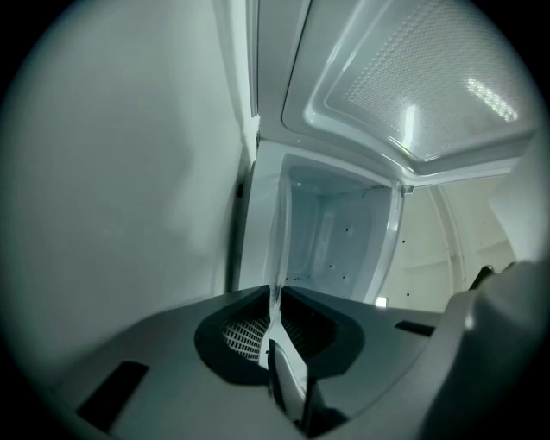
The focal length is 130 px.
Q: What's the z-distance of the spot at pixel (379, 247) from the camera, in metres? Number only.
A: 0.164
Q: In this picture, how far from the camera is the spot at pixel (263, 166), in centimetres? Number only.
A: 13.0
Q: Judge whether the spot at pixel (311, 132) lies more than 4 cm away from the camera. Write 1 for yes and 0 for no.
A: 1
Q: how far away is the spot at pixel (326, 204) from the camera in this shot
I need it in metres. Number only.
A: 0.368
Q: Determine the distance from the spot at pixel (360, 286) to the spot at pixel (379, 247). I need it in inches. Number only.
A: 3.0
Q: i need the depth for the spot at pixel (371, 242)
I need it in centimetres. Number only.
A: 18.2
